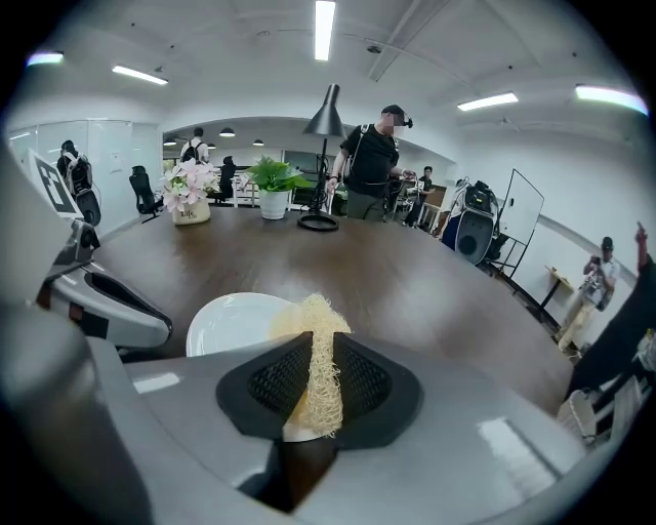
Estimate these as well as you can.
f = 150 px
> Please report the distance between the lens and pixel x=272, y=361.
66mm
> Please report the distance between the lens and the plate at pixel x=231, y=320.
151mm
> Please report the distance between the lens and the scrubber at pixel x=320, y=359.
101mm
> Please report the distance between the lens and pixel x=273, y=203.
473mm
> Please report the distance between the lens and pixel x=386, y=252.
388mm
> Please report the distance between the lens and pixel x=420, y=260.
376mm
